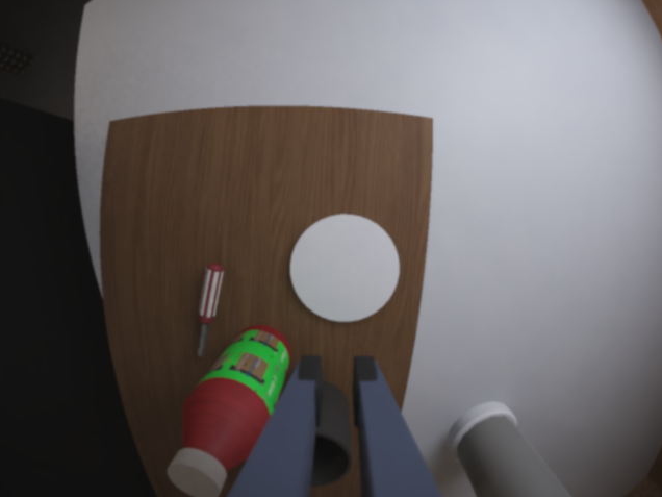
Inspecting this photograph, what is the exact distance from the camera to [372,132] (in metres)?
0.255

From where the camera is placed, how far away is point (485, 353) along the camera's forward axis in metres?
0.277

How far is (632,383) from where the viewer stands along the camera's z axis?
283 millimetres

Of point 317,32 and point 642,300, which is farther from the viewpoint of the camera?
point 642,300

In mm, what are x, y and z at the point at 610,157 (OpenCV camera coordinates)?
(363, -117, 249)

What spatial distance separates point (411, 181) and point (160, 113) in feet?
0.875

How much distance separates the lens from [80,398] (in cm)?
41.3

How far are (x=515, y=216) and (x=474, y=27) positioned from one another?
0.217m

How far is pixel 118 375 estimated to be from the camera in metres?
0.288

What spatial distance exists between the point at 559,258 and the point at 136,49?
1.817 feet

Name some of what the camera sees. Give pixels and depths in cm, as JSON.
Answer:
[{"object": "bottle", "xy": [230, 409], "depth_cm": 14.8}, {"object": "coaster", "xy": [345, 268], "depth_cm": 26.4}, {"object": "screwdriver", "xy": [208, 302], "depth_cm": 25.9}]

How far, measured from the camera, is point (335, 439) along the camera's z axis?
19.9 centimetres

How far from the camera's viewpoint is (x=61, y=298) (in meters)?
0.450

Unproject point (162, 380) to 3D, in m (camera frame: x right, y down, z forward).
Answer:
(-0.198, 0.156, 0.286)

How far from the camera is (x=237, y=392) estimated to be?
0.162 meters

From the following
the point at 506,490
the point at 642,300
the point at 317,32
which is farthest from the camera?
the point at 642,300

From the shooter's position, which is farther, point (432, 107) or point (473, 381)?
point (473, 381)

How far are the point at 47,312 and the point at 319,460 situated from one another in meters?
0.598
